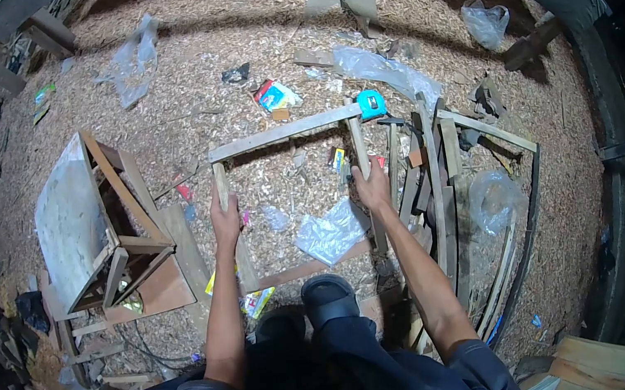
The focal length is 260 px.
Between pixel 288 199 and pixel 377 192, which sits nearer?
pixel 377 192

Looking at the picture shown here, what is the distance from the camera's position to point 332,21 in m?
0.62

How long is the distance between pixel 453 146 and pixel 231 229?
22.34 inches

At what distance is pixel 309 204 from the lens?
2.004ft

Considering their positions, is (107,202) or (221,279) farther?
(107,202)

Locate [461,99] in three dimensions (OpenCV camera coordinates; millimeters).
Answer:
(468, -288, 652)

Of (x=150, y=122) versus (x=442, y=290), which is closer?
(x=442, y=290)

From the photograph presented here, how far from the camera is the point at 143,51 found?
1.879 ft

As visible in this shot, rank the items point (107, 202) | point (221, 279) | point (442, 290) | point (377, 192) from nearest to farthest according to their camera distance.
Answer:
point (442, 290)
point (221, 279)
point (377, 192)
point (107, 202)

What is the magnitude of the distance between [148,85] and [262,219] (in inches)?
20.90

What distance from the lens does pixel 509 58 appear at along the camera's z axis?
0.59m

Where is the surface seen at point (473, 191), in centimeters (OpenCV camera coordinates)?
(32.2, 0.0, 43.5)

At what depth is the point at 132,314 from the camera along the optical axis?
53.9cm

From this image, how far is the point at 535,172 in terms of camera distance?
63.2 cm

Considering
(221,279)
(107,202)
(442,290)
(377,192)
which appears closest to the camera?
(442,290)

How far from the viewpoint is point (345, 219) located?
24.05 inches

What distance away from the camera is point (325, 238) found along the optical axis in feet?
1.96

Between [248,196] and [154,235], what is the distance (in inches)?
9.53

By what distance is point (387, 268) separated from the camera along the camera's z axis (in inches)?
23.89

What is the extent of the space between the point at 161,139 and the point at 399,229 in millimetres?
632

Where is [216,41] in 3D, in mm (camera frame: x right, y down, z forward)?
(-288, -455, 622)

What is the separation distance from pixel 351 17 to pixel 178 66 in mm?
535

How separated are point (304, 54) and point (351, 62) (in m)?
0.14
